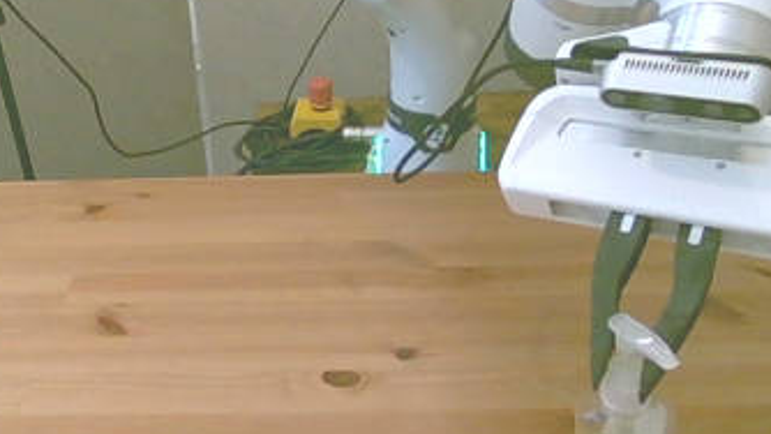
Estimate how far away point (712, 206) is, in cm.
48.9
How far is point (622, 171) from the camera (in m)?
0.52
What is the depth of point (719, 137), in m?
0.51
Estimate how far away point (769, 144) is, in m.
0.50
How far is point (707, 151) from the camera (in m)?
0.51
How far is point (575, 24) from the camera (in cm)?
58.6
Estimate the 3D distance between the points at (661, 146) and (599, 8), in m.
0.10
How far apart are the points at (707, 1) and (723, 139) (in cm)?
8.2
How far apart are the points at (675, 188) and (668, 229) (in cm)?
3.2
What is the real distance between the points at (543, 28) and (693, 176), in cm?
15.8
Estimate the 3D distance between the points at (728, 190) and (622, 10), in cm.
14.3
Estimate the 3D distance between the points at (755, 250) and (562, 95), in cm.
14.1
